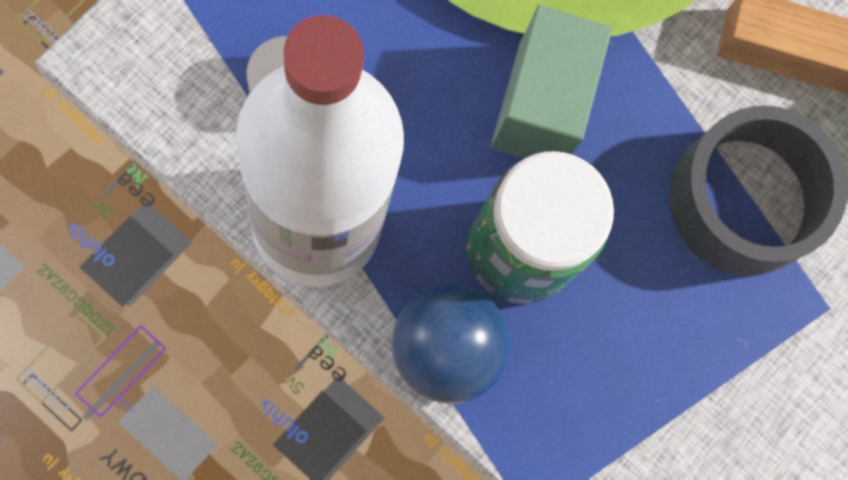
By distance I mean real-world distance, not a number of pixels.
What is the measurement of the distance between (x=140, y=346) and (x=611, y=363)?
707 mm

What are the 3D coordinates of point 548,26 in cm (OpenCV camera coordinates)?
(7.0, -12.1, 75.9)

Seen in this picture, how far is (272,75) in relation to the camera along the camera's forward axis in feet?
1.99

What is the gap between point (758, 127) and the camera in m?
0.80

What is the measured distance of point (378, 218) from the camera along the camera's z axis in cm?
67.3

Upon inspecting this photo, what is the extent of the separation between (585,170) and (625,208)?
0.411 feet

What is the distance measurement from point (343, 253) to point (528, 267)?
0.317ft

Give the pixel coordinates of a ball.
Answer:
(450, 344)

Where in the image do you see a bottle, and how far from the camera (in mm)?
(318, 156), 567 mm

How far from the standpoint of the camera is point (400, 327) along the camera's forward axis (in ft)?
2.42

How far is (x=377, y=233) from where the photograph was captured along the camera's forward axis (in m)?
0.73

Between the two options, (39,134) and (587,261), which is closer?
(587,261)

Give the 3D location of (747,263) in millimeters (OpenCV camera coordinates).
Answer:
(187, 14, 777)

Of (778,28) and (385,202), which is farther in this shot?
(778,28)

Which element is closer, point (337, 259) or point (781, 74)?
point (337, 259)

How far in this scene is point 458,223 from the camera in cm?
80.1

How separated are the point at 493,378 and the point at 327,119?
0.25 meters

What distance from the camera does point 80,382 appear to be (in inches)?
53.60

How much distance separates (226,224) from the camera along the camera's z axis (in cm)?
78.9
